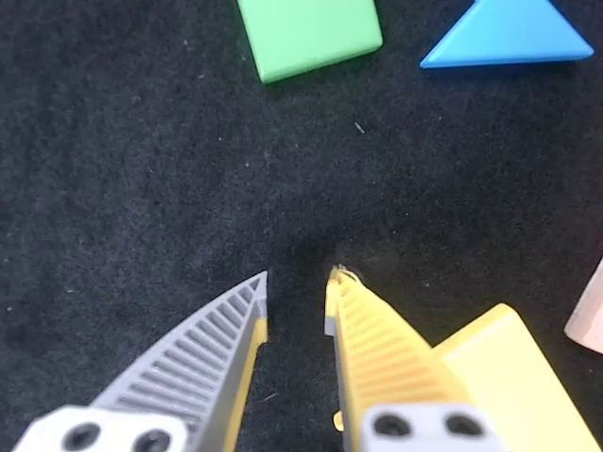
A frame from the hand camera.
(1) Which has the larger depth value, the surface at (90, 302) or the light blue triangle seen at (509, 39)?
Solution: the surface at (90, 302)
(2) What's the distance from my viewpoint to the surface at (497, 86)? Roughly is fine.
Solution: about 14 centimetres
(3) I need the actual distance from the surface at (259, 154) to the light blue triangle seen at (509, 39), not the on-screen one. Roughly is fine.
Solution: about 8 centimetres
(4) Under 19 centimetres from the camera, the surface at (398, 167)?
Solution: yes
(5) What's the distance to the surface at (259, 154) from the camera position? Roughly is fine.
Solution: about 14 centimetres
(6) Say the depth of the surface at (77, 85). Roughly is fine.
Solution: about 14 centimetres
